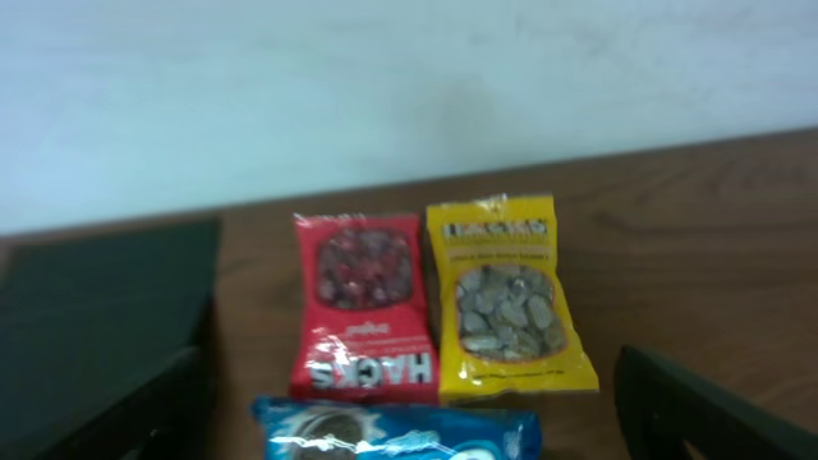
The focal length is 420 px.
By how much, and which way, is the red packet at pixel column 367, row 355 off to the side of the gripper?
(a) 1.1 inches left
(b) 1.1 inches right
(a) 1.1 inches left
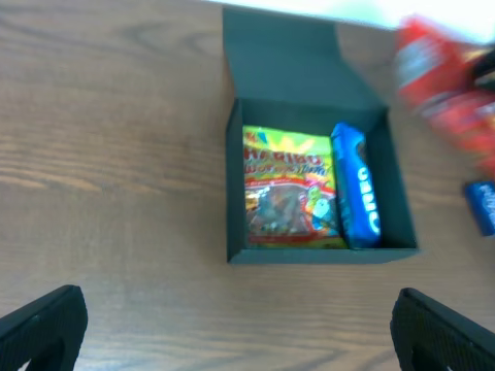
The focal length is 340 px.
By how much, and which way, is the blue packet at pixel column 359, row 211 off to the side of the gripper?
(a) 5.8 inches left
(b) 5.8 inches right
(b) 5.8 inches right
